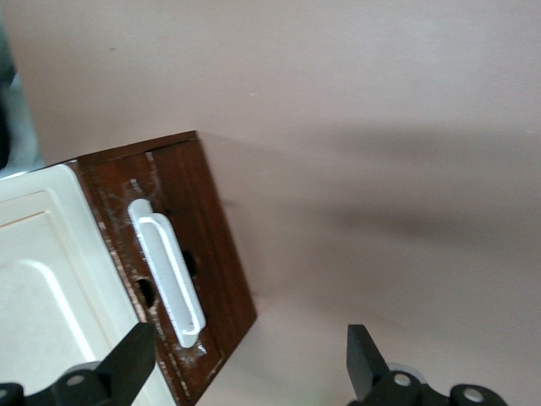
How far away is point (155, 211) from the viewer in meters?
0.423

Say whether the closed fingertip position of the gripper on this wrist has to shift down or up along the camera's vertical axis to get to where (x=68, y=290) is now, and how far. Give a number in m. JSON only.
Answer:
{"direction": "down", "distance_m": 0.030}

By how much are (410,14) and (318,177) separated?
0.705 ft

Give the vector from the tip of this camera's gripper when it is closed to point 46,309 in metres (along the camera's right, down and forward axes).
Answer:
(-0.203, 0.044, 0.145)

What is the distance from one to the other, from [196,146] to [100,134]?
23.0 centimetres

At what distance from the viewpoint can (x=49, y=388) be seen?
0.334 ft

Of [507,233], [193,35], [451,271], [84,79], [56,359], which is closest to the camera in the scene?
[56,359]

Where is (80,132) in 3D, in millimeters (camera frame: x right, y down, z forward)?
(-370, -145, 626)

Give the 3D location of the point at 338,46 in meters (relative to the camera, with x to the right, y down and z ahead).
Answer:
(0.078, -0.193, 0.389)

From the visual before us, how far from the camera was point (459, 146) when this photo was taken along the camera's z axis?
14.75 inches

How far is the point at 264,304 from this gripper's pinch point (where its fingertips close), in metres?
0.443

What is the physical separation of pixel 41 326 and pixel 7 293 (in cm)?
4.4

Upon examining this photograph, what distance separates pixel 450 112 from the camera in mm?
366

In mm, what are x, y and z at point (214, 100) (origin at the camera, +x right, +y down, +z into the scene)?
(-87, -159, 483)

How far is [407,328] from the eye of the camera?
19.18 inches

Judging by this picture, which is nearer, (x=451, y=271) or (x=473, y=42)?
(x=473, y=42)

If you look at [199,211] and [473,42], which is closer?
[473,42]

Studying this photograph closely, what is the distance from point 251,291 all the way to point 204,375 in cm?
16.4

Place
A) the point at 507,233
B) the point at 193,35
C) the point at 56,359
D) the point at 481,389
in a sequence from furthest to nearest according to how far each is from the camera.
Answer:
the point at 193,35
the point at 507,233
the point at 56,359
the point at 481,389

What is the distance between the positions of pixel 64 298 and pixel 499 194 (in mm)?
482

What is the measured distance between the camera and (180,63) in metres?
0.485

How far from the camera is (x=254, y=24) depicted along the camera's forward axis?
0.420 metres

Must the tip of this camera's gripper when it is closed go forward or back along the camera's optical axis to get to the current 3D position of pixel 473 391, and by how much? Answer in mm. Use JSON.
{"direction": "back", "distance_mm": 66}

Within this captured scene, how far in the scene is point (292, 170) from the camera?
1.546ft

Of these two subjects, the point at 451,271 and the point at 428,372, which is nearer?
the point at 451,271

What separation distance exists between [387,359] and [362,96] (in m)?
0.407

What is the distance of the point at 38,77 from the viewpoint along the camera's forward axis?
24.38 inches
